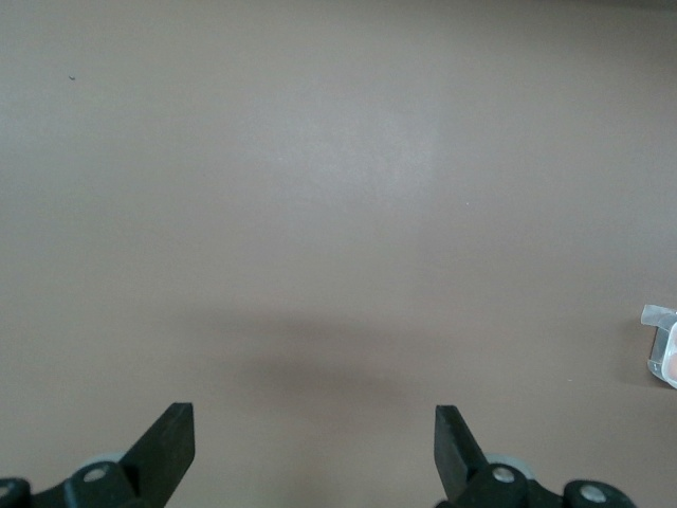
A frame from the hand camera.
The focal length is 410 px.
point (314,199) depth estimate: 58.8 cm
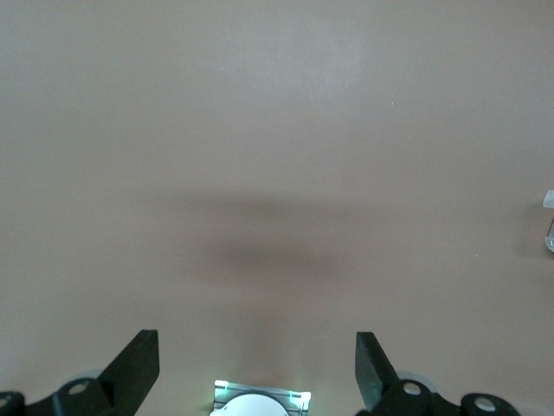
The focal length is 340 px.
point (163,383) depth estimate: 68.5 cm
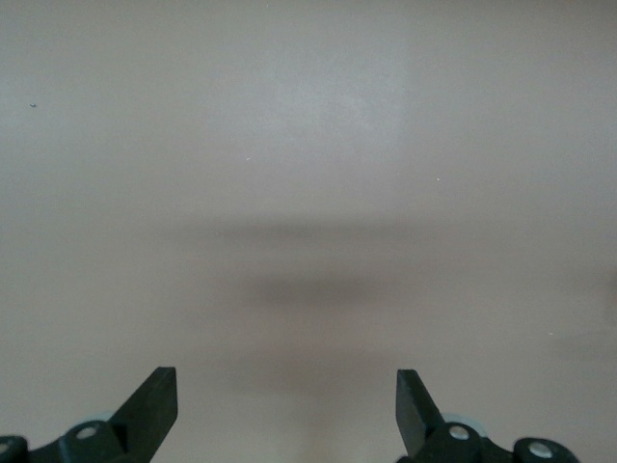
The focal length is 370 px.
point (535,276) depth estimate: 56.4 cm
